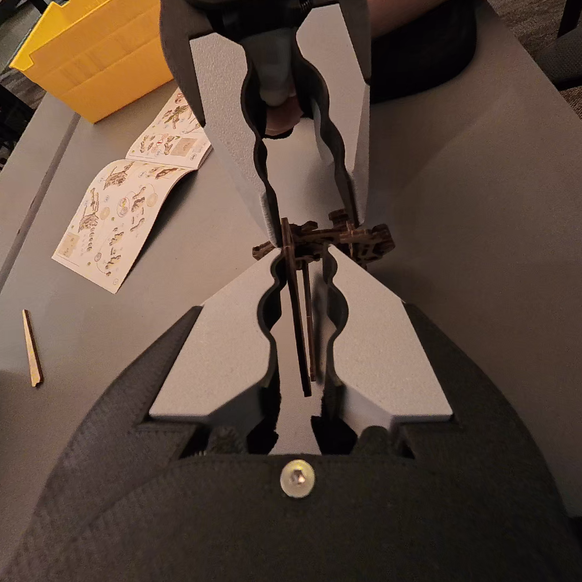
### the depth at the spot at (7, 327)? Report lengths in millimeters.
Roughly 334mm.

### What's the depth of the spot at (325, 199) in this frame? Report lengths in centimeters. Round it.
Roughly 23cm.

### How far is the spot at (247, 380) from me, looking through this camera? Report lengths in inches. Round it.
Roughly 3in.

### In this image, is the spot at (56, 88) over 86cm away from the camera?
Nope.

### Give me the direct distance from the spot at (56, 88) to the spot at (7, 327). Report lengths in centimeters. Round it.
Roughly 33cm.

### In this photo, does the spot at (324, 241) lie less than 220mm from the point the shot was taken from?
Yep.

